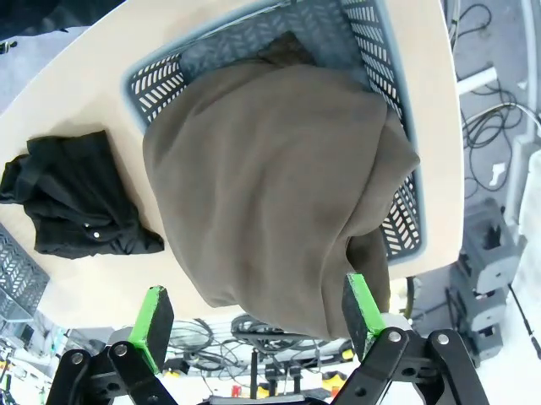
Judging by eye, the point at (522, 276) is 1.610m from the camera.
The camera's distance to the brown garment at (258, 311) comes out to 0.247m.
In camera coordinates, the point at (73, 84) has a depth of 0.341m.
